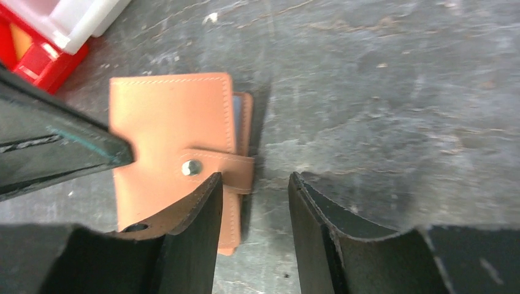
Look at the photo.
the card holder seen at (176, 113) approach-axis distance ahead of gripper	2.5 cm
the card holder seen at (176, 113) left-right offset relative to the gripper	4.3 cm to the left
